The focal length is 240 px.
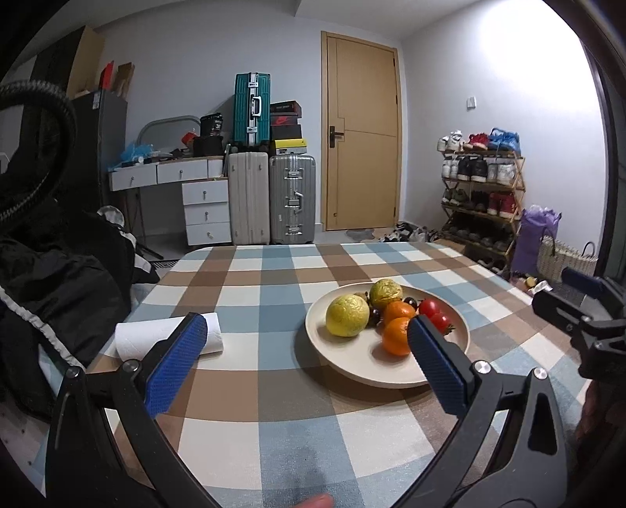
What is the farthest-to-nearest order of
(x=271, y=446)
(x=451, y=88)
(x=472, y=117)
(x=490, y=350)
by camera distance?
(x=451, y=88) > (x=472, y=117) > (x=490, y=350) > (x=271, y=446)

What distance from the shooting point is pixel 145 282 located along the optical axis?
2.448ft

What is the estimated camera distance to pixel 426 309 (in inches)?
11.02

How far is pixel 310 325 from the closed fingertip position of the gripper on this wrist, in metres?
0.14

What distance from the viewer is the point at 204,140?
1533 millimetres

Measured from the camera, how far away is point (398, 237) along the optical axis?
1.94 metres

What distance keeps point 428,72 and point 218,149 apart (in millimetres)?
2192

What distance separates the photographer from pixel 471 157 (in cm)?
133.6

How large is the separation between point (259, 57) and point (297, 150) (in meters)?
1.11

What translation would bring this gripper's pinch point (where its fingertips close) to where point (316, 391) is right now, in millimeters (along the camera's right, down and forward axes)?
(9, 102, 65)

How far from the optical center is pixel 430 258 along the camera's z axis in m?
0.53

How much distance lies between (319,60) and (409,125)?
3.971 ft

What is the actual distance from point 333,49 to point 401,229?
6.637ft

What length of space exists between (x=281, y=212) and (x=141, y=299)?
119.1cm

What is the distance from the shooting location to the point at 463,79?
1.39 meters

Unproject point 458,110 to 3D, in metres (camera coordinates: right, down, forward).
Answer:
(1.349, -1.197, 1.570)

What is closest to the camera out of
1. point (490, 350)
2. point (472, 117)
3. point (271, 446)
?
point (271, 446)

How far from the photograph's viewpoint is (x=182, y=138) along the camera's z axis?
1.69 m

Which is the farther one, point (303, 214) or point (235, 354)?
point (303, 214)

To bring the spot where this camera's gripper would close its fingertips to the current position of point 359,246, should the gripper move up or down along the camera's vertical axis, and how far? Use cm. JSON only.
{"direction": "up", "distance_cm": 3.1}

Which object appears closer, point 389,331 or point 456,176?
point 389,331

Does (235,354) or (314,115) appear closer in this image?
(235,354)

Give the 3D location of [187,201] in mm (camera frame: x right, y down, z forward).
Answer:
(-868, -316, 1584)

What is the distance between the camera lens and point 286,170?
5.538 feet

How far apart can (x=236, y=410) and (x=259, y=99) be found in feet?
6.07

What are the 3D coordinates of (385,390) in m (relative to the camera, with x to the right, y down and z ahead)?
(0.075, 0.139, 0.190)

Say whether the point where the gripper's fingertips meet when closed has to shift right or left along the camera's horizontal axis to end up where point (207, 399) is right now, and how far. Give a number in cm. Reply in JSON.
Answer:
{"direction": "left", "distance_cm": 9.1}
